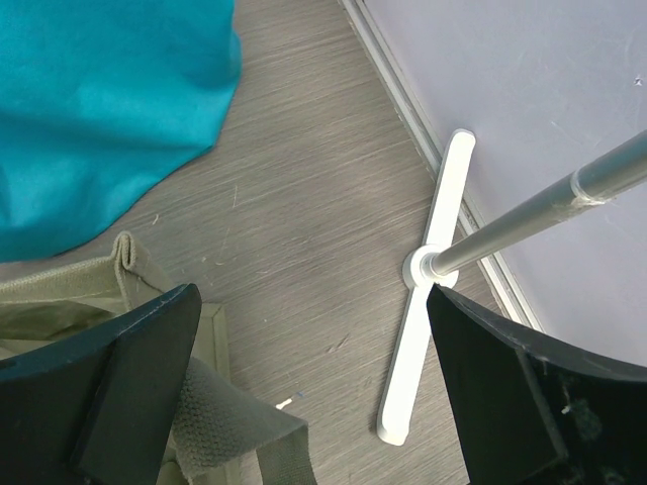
What depth would a depth sensor at the camera report for pixel x=246, y=179 (cm)? Reply in plain English.
From the viewpoint of this photo, pixel x=246, y=179 is 46.9 cm away.
distance camera pixel x=354, y=369
[cm] Reply in plain English.
The estimated depth of pixel x=354, y=369 from the camera is 42.7 cm.
Where along the depth axis is pixel x=37, y=117, counting from the camera (cm)? Reply in plain English.
In camera coordinates, pixel x=37, y=117 has a depth of 29.6 cm.
Along the viewing direction, how far away is pixel x=450, y=150 (cm)? Reply in plain English.
Pixel x=450, y=150 appears at a camera distance of 48.7 cm.
Find the real distance, not the image one, between pixel x=246, y=179 and pixel x=159, y=54. [cm] Reply in plain English.
Straight-line distance, pixel x=246, y=179 to pixel x=159, y=54: 15.7 cm.
Find which of pixel x=177, y=343 and pixel x=318, y=366 lies farther from the camera. Reply in plain English.
Between pixel x=177, y=343 and pixel x=318, y=366, the more distant from the lens is pixel x=318, y=366.
